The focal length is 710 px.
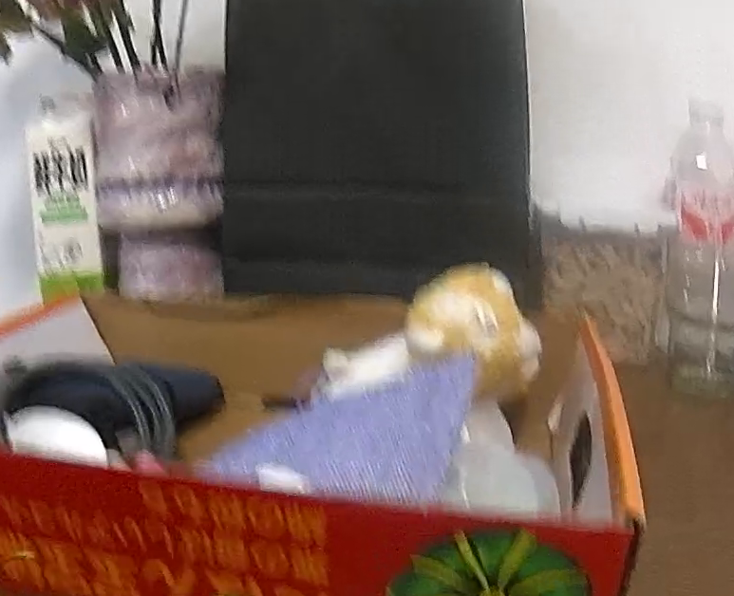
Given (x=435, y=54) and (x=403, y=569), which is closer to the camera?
(x=403, y=569)

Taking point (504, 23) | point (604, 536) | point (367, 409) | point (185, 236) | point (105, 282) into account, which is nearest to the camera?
point (604, 536)

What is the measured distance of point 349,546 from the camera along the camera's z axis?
192 mm

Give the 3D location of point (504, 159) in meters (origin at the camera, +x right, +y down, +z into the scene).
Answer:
(0.106, -0.108, 0.532)

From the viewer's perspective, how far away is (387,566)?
19.0 cm

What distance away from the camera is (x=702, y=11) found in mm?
569

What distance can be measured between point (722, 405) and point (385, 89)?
0.349 m

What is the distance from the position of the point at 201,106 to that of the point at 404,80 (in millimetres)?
187

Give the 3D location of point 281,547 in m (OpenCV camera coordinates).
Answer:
(-0.025, 0.073, 0.197)

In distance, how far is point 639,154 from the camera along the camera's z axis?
2.019 feet

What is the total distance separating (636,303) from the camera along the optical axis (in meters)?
0.538

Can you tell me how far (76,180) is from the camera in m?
0.659

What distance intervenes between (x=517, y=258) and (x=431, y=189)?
0.086m

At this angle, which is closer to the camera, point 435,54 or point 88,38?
point 435,54

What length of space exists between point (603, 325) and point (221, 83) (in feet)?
1.289

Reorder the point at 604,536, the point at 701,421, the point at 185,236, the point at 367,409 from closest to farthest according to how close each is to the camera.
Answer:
1. the point at 604,536
2. the point at 367,409
3. the point at 701,421
4. the point at 185,236

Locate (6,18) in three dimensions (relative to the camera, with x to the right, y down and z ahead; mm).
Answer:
(-320, -281, 568)

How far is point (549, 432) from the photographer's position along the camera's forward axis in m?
0.402

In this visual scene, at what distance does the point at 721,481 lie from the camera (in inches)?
13.92

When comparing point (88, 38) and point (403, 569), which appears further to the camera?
point (88, 38)

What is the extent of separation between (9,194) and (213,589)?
0.744 meters

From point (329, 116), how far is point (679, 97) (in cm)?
32.2

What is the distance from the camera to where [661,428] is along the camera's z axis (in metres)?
0.424
